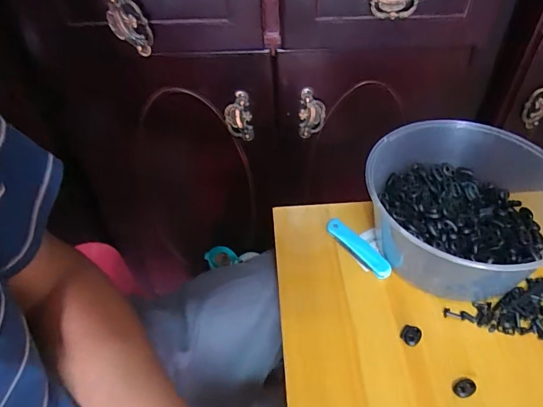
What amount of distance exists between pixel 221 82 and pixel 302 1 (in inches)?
6.25

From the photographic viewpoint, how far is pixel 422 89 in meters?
0.623

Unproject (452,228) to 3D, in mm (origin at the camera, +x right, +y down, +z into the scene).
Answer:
(212, 29, 472)

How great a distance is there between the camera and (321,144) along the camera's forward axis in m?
0.690

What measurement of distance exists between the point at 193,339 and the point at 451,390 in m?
0.280

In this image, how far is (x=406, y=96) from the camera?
0.633 meters

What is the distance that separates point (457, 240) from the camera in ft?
1.525

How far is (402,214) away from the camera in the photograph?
0.477m

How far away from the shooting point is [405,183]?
0.522 meters

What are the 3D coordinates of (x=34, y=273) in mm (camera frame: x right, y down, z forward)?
(-186, 55, 346)

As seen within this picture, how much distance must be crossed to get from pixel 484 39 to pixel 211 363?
555mm

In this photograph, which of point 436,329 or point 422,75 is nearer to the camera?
point 436,329

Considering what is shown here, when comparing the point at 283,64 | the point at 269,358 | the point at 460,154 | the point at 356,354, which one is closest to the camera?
the point at 356,354

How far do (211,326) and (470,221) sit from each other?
0.330m

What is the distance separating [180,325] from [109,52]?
364mm

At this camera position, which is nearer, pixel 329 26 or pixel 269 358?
pixel 269 358

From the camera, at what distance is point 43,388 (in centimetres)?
31.9

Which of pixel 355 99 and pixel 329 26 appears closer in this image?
pixel 329 26

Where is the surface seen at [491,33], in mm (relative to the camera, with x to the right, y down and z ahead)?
(303, -235, 554)

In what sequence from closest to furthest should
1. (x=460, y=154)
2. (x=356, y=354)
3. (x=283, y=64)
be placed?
(x=356, y=354) → (x=460, y=154) → (x=283, y=64)

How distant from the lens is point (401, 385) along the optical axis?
38.7cm

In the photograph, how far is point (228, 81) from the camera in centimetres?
61.0

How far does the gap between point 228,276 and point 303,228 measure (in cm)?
11.1
